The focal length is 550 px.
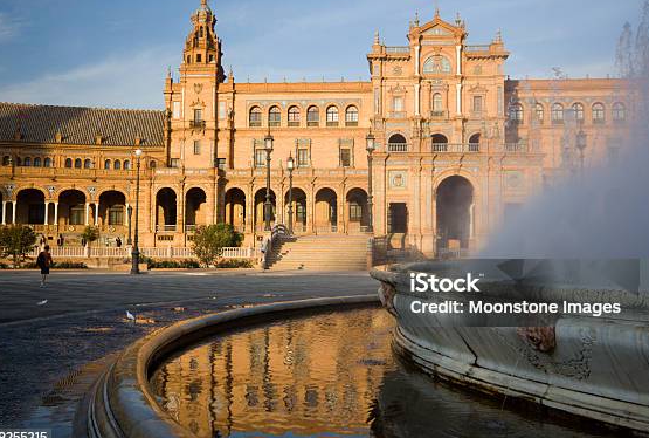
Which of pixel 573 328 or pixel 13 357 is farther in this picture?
pixel 13 357

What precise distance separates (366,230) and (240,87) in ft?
86.4

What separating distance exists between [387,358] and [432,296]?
1.85 metres

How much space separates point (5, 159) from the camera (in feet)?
201

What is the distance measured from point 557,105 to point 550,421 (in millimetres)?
61019

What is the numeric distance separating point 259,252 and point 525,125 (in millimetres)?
34433

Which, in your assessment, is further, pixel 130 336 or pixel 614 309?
pixel 130 336

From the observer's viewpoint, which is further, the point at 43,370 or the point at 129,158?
the point at 129,158

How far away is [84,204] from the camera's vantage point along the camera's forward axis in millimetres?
59312

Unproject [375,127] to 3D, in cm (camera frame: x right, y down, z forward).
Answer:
(508, -906, 5445)

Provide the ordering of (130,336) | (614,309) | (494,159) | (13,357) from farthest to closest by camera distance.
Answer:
(494,159) > (130,336) > (13,357) > (614,309)

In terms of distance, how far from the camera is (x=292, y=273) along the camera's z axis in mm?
27592

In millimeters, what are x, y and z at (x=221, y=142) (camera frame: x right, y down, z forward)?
(-11107, -8280, 59902)

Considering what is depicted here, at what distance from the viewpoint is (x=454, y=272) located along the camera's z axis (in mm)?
6281

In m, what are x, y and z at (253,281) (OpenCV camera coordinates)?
(-2.72, 2.38, 21.21)

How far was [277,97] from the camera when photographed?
60.8 m

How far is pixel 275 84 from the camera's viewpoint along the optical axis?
60.6 m

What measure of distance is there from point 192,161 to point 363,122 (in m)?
18.7

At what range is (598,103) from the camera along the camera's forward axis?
57.6m

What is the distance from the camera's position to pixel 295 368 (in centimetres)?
668

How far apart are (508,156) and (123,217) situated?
39.7 meters

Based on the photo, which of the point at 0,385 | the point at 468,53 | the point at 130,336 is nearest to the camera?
the point at 0,385

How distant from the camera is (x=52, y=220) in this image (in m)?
58.9
